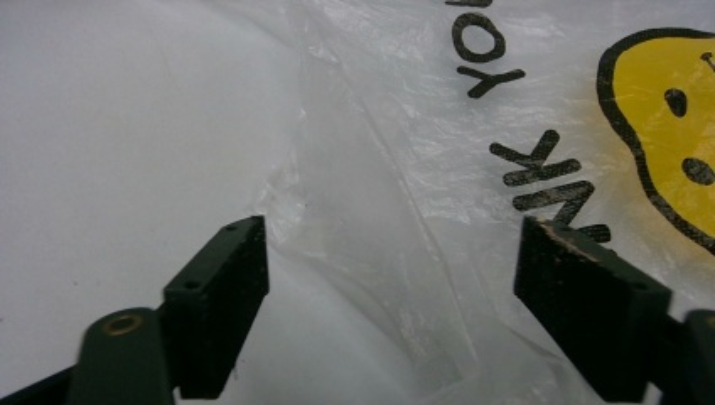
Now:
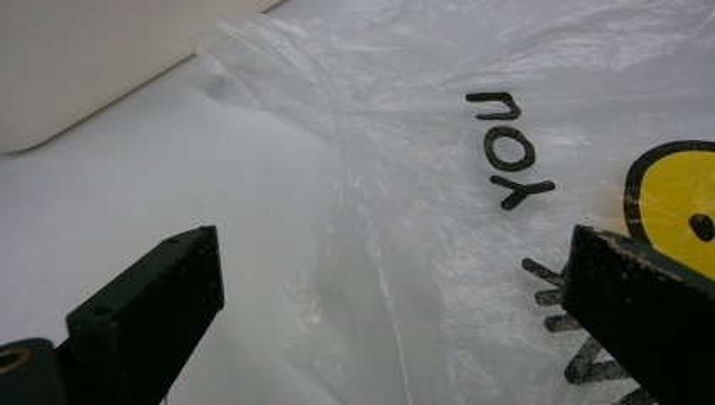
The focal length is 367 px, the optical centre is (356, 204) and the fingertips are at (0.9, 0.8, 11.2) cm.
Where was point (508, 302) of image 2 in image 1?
[474, 185]
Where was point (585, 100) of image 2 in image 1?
out of view
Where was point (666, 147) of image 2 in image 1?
[640, 35]
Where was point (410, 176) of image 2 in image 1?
[371, 63]
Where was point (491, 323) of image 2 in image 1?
[457, 204]
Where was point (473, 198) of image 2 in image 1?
[438, 87]
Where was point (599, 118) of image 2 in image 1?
[573, 8]
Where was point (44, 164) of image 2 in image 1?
out of view
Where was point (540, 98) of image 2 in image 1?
out of view
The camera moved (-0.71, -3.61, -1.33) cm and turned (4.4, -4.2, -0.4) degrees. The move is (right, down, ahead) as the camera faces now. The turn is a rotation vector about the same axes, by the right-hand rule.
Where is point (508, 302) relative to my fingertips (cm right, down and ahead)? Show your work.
Match in image 1: (474, 185)
Lens distortion: small
Corrected for the turn = (474, 185) rotated by (-4.4, 4.2, 0.4) degrees = (504, 214)
Disparity in y = 214 − 302 = -88 px
Pixels from centre = 214 − 204 = 10 px
Depth = (focal length × move down − pixels from centre × move ahead) ÷ disparity = (367 × (-3.61) − 10 × (-1.33)) ÷ (-88) = (-1324.87 − (-13.3)) ÷ (-88) = -1311.57 ÷ (-88) = 14.9 cm
Right of the camera = (x − centre x) × depth ÷ focal length = (508 − 356) × 14.9 ÷ 367 = 6.2 cm
Down from the camera = (y − centre y) × depth ÷ focal length = (302 − 204) × 14.9 ÷ 367 = 4.0 cm
Offset = (right, down, depth) − fingertips = (6.2, 4.0, 14.9) − (0.9, 0.8, 11.2) = (5.3, 3.2, 3.7) cm
Would closing now pinch that exact spot? no
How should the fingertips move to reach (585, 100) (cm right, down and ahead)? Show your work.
Match in image 1: out of view, so can't triangulate
Depth by eye ≈ 19.8 cm
Right of the camera = (x − centre x) × depth ÷ focal length = (585 − 356) × 19.8 ÷ 367 = 12.4 cm
Down from the camera = (y − centre y) × depth ÷ focal length = (100 − 204) × 19.8 ÷ 367 = -5.6 cm
Offset = (right, down, depth) − fingertips = (12.4, -5.6, 19.8) − (0.9, 0.8, 11.2) = (11.5, -6.4, 8.6) cm
Would closing now pinch that exact spot? no
